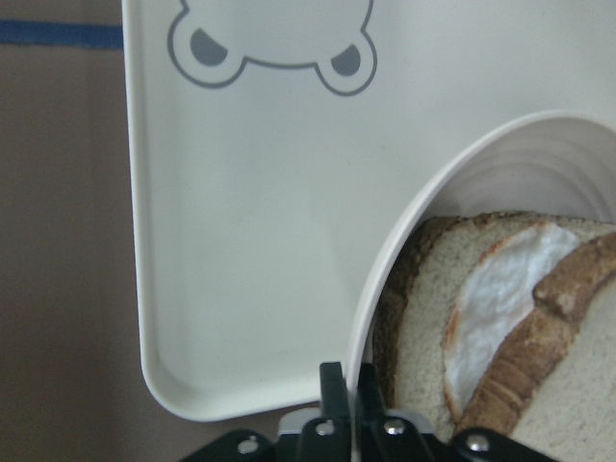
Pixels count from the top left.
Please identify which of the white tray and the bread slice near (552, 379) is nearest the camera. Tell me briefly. Closer: the bread slice
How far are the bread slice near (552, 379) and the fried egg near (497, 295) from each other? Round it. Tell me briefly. Just about 4 centimeters.
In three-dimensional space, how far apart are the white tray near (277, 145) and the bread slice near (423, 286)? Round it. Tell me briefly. Roughly 10 centimeters in a straight line.
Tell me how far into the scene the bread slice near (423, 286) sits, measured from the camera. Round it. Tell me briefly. I'd estimate 16 centimeters.
